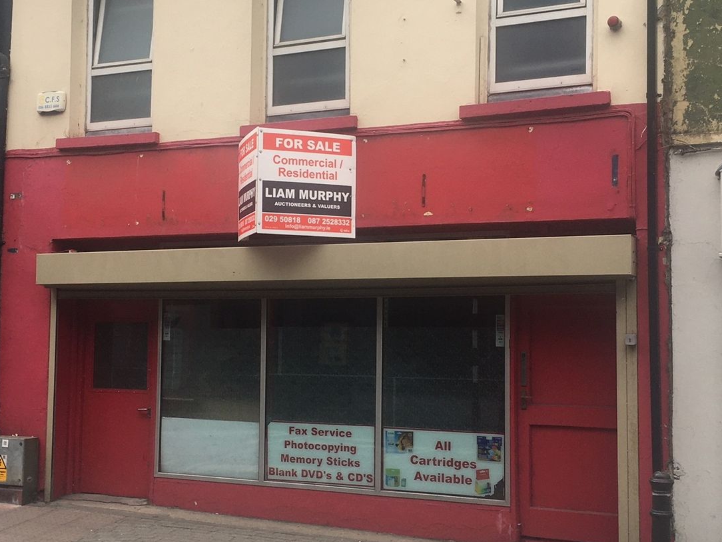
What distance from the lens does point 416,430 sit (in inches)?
351

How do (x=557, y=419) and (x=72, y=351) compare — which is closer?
(x=557, y=419)

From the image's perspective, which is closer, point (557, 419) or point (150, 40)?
point (557, 419)

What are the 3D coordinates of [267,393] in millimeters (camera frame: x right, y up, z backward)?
(-970, -1263, -9470)

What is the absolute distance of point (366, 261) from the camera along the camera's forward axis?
846cm

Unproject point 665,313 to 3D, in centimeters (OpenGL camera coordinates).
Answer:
(252, -35, -775)

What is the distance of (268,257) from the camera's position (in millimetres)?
8826

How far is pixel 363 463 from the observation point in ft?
29.7

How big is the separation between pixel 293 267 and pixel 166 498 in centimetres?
302

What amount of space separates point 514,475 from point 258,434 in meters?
2.67

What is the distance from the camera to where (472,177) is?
8.48 m

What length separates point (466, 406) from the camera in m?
8.75

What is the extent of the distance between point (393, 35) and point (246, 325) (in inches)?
131

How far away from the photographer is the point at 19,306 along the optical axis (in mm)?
10211

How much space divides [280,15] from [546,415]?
4.92 m

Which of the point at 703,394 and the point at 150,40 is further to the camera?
the point at 150,40

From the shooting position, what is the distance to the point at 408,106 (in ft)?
28.9

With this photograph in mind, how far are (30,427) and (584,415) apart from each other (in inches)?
234

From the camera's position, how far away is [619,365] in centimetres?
790

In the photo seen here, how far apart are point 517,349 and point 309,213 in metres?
2.30

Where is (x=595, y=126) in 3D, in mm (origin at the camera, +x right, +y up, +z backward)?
(2040, 1258, -8082)
